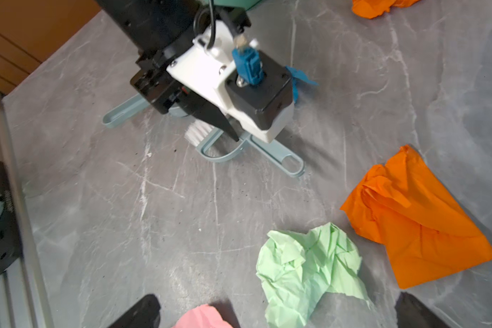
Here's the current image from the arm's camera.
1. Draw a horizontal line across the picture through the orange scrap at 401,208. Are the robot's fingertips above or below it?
below
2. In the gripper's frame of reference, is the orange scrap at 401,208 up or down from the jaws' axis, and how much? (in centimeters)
3.6 cm down
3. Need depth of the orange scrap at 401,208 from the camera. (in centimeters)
approx. 20.8 cm
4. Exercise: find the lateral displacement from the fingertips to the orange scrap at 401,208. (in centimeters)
10.9 cm right
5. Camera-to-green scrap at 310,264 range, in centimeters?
approx. 20.2 cm
